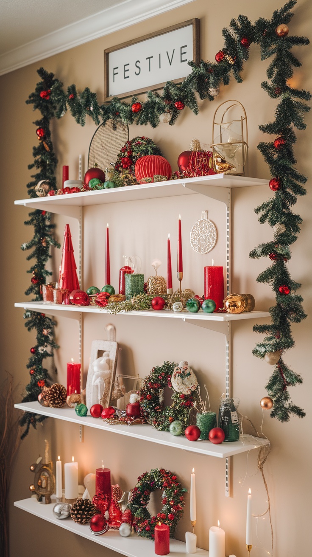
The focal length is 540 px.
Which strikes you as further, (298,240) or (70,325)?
(70,325)

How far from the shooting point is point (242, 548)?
79.4 inches

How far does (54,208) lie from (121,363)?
2.65ft

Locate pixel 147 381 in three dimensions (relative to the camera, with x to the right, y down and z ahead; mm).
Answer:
(-36, 418, 2211)

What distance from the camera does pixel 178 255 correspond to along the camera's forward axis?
2.08 metres

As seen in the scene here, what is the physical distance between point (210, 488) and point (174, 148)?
138 centimetres

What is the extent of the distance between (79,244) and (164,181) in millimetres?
796

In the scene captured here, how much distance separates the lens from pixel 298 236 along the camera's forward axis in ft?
6.13

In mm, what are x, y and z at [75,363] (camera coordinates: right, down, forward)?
(-399, 418, 2674)

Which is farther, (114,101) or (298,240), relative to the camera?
(114,101)

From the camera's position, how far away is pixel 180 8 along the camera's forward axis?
2.21 metres

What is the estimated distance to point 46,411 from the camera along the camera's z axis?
8.25ft

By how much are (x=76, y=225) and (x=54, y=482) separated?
129cm

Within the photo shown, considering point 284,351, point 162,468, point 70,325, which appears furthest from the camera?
point 70,325

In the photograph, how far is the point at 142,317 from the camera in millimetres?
2387

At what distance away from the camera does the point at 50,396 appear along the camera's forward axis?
257cm

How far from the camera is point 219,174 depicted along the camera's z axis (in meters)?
1.81

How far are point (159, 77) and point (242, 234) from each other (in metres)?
0.79

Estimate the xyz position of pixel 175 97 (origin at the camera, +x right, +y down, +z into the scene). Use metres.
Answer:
(0.08, -0.72, 2.16)

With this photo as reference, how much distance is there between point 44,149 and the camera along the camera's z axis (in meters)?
2.78

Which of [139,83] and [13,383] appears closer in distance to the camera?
[139,83]

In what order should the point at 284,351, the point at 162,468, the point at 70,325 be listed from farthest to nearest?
the point at 70,325 > the point at 162,468 > the point at 284,351

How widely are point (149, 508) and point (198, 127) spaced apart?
1596 mm
